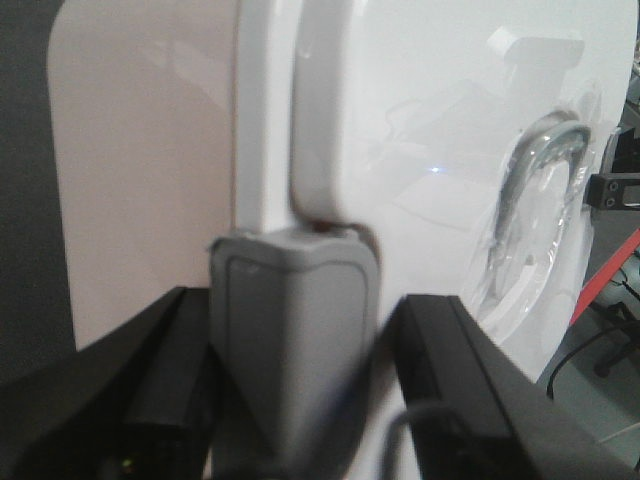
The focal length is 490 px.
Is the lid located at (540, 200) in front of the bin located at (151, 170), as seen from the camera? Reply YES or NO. NO
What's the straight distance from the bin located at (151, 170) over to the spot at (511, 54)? 10.2 centimetres
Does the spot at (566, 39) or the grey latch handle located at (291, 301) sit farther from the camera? the spot at (566, 39)
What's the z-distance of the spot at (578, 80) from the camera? 18.0 centimetres
